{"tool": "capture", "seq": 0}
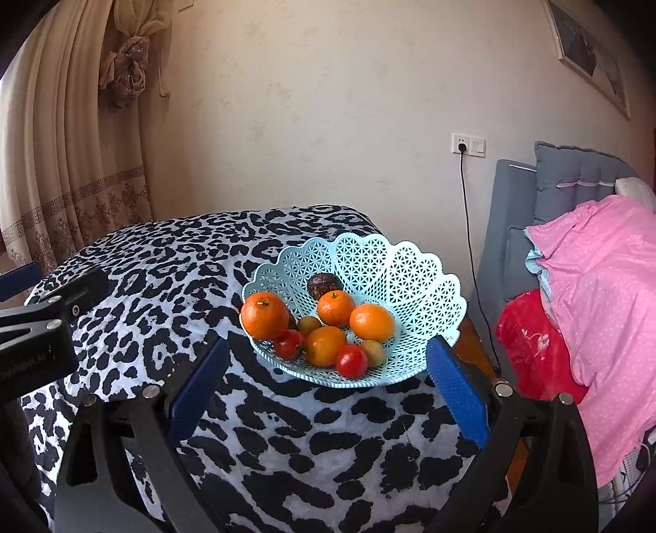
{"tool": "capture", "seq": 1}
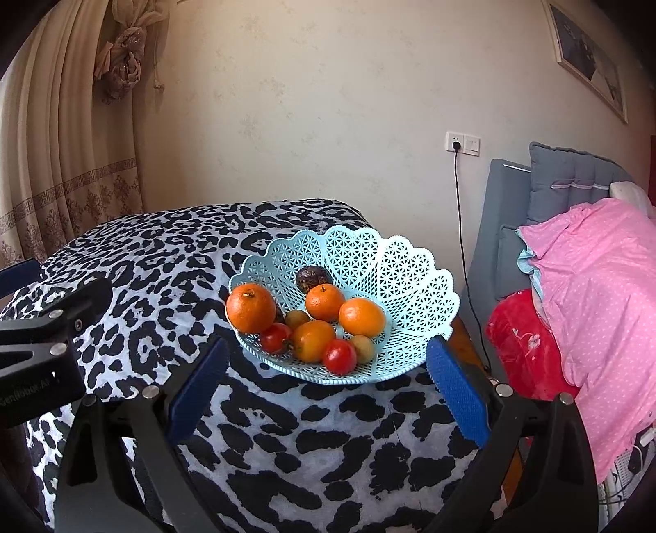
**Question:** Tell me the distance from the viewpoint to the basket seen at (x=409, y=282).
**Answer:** ~27.8 centimetres

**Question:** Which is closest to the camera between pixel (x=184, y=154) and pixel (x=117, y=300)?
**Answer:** Pixel (x=117, y=300)

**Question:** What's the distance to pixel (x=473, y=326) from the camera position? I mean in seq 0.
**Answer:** ~118.2 centimetres

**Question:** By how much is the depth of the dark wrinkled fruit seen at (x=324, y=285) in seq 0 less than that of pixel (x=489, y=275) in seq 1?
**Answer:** 72.8 centimetres

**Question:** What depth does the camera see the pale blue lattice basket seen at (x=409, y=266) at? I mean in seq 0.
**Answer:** ~29.7 centimetres

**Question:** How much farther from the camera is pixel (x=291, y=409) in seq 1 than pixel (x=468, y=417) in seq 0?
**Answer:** 11.3 centimetres

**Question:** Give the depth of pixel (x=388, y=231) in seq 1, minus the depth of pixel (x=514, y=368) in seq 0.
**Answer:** 37.0 centimetres

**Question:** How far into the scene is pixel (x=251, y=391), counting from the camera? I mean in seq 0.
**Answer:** ~20.0 centimetres

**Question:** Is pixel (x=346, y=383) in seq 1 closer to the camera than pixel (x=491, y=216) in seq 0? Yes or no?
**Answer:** Yes

